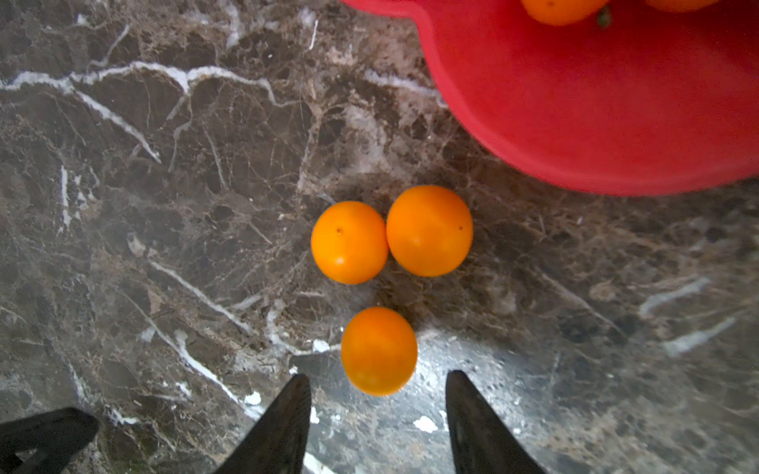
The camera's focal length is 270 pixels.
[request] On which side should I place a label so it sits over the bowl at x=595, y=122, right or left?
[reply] right
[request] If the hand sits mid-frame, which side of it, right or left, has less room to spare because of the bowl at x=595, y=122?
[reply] right
